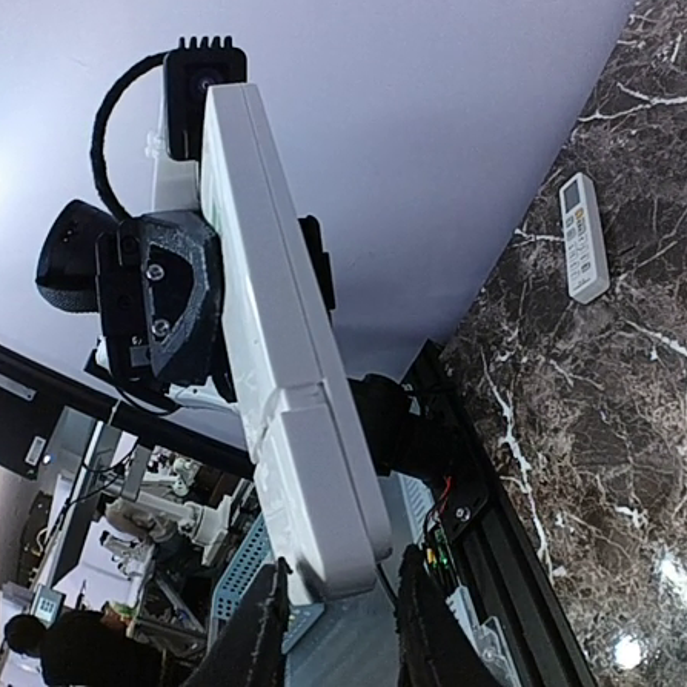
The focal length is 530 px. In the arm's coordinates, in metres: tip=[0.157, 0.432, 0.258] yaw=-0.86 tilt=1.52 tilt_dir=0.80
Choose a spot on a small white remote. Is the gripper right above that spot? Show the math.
Small white remote: at (589, 280)
Spot straight below the gripper: (342, 585)
Offset right in the picture ~ 0.015 m
Offset up in the picture ~ 0.320 m
Picture right, in the arm's axes = (cos(yaw), sin(yaw)) = (cos(-0.86), sin(-0.86)) = (0.652, -0.758)
Picture up, in the arm's axes = (-sin(yaw), cos(yaw)) = (0.758, 0.652)
Move = offset right * picture right + offset up * picture up = 0.015 * (0.652, -0.758) + 0.320 * (0.758, 0.652) = (0.252, 0.197) m
Target = tip + move = (0.157, 0.432) + (0.252, 0.197) = (0.409, 0.629) m
Length of the move = sqrt(0.252**2 + 0.197**2) = 0.320 m
Lined up (within 0.02 m)? 0.320 >= 0.02, so no
